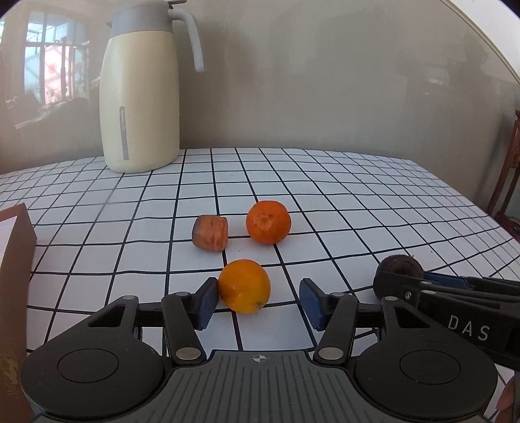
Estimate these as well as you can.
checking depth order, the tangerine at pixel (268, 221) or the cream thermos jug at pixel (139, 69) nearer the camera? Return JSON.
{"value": "tangerine"}
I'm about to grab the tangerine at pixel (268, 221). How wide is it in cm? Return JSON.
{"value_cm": 3.9}
